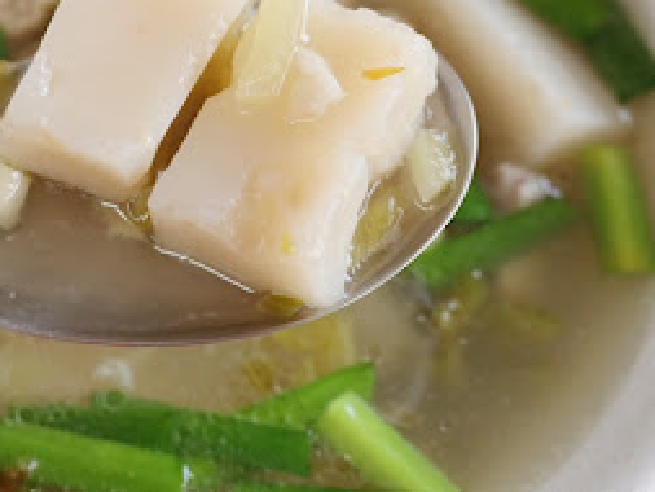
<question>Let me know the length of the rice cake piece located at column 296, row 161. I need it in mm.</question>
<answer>About 35mm.</answer>
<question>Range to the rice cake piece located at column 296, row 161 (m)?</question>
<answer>About 0.254m.</answer>
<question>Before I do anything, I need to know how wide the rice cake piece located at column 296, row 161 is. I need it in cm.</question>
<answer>About 2.1cm.</answer>
